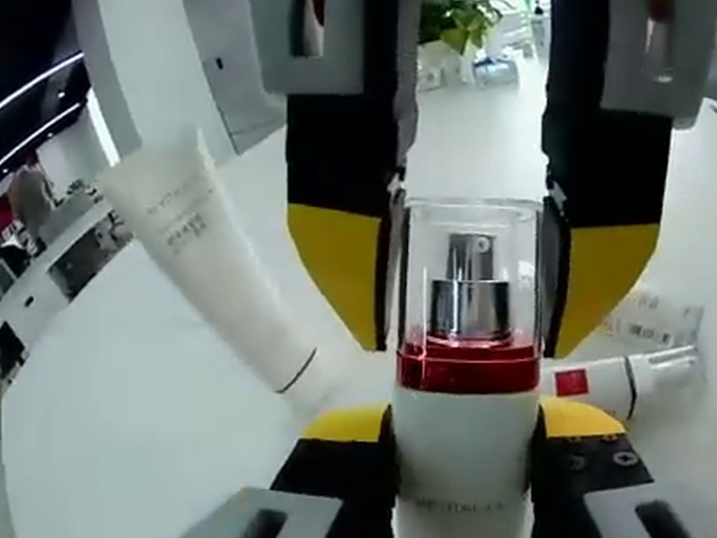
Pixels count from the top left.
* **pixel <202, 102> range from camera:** 236.6 centimeters.
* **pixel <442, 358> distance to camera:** 8.3 centimeters.
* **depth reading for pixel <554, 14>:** 4.9 centimeters.
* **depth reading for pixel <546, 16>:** 82.5 centimeters.
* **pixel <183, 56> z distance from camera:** 214.2 centimeters.
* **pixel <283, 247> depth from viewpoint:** 43.7 centimeters.
